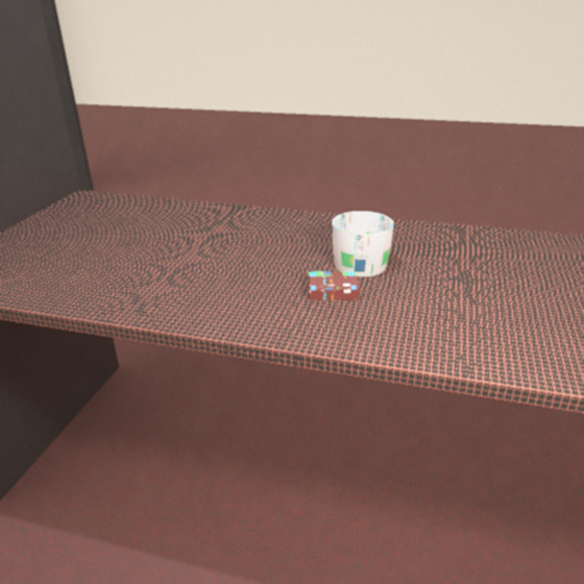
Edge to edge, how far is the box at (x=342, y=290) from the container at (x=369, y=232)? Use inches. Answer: ~0.9 inches
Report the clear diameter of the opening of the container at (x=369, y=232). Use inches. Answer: ~4.6 inches
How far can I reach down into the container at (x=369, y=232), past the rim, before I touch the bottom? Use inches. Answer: ~3.6 inches
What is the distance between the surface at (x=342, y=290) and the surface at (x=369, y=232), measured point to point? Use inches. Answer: ~8.5 inches
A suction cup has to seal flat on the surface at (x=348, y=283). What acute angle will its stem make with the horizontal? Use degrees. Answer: ~89°
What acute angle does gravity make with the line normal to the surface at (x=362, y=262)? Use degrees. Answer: ~84°
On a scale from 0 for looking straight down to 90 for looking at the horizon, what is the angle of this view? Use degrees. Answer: ~60°
